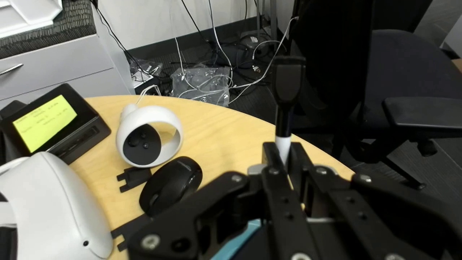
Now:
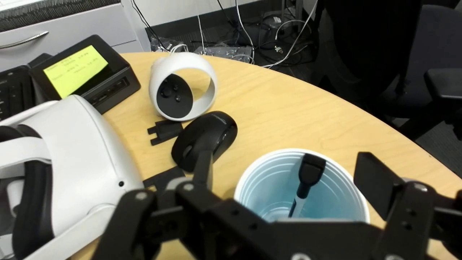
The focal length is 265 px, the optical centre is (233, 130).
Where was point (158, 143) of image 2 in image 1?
[127, 190]
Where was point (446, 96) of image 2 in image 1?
[401, 124]
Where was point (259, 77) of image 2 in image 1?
[225, 119]
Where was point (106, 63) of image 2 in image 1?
[75, 114]
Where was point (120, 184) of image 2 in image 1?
[85, 243]
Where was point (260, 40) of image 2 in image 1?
[238, 60]
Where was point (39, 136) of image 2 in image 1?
[5, 199]
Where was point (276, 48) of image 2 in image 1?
[254, 67]
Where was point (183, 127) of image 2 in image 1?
[152, 172]
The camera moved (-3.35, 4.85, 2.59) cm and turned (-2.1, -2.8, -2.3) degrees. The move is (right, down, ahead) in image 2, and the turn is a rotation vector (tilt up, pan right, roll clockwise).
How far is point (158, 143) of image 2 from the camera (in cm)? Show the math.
Match in image 1: (127, 190)
Lens distortion: small
Without the rotation = (127, 190) rotated by (2.1, 2.8, 2.3) degrees = (140, 175)
Disparity in y = 175 - 143 = 32 px
Pixels from centre = 175 - 130 = 45 px
Depth = (focal length · move down - pixels from centre · move ahead) / disparity = (265 · 4.85 - 45 · 2.59) / 32 = (1285.25 - 116.55) / 32 = 1168.7 / 32 = 36.5 cm
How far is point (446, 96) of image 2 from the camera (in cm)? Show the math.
Match in image 1: (401, 124)
Lens distortion: small
Without the rotation = (401, 124) rotated by (2.1, 2.8, 2.3) degrees = (420, 121)
Disparity in x = 420 - 446 = -26 px
Pixels from centre = 420 - 233 = 187 px
Depth = (focal length · move right - pixels from centre · move ahead) / disparity = (265 · (-3.35) - 187 · 2.59) / (-26) = (-887.75 - 484.33) / (-26) = -1372.08 / (-26) = 52.8 cm
